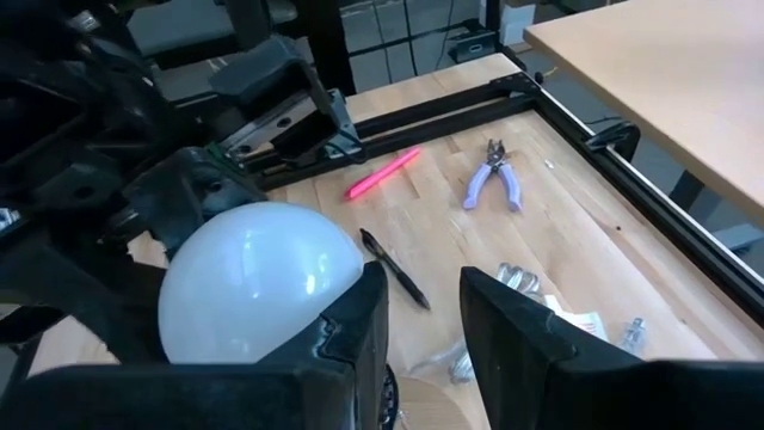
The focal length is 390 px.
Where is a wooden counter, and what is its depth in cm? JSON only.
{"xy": [561, 227], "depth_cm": 41.4}
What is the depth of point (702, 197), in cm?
52.7
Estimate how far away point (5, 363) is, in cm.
40.5
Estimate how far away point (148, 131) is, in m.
0.125
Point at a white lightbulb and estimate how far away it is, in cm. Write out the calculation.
Position in the image: (257, 281)
Endpoints: (161, 342), (331, 221)
Apparent size = √((331 − 161)² + (342 − 221)²) = 209 px
True size ≈ 5.6 cm
Depth = focal length × true size / apparent size = 390 × 5.6 / 209 = 10.4 cm
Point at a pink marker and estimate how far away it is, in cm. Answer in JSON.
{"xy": [382, 172], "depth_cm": 49.8}
